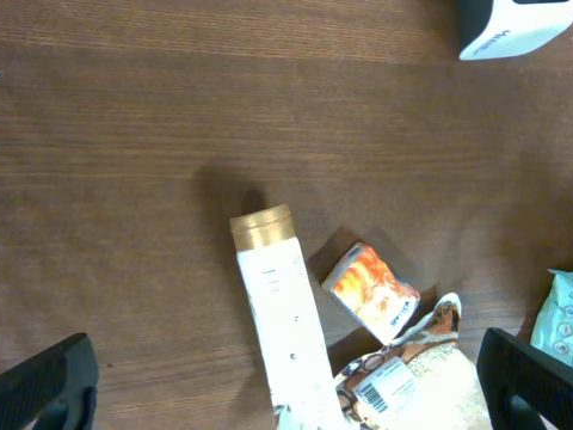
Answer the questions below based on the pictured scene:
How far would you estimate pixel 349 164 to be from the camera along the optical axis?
347mm

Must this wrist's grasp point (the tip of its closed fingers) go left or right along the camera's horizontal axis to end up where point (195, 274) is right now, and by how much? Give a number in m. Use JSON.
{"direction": "left", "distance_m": 0.075}

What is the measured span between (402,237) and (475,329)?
0.123 m

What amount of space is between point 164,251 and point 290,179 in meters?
0.120

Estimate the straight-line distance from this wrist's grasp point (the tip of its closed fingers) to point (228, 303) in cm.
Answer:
23.9

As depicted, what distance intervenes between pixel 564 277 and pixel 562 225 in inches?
2.30

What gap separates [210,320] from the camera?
0.323 meters

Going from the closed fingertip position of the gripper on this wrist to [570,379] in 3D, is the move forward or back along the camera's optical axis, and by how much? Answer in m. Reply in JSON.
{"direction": "back", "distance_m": 0.025}

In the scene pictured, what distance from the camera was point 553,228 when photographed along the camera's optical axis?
0.398 m

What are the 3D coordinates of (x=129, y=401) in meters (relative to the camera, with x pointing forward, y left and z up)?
(0.310, 0.126, -0.150)

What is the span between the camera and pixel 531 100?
389 mm

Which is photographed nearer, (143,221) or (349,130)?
(143,221)

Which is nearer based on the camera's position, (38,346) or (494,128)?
(38,346)

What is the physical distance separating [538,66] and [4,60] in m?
0.479

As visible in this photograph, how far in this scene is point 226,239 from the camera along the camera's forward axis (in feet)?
1.062

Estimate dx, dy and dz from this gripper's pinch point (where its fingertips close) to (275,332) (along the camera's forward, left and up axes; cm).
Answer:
(20.0, 0.9, -5.6)

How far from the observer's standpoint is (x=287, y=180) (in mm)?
334

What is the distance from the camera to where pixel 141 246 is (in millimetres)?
309

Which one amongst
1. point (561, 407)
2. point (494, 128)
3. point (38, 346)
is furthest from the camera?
point (494, 128)

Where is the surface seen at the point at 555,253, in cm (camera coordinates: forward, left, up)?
(40.0, -28.2, -4.1)

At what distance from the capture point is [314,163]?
33.9 cm

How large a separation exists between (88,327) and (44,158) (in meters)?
0.134

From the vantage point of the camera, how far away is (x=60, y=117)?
0.294 meters

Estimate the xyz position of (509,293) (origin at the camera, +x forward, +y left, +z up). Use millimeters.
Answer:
(388, -226, -79)

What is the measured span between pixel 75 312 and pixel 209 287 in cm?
10.3

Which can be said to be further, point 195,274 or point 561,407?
point 195,274

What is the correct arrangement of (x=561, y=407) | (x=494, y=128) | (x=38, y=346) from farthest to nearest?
(x=494, y=128) > (x=38, y=346) > (x=561, y=407)
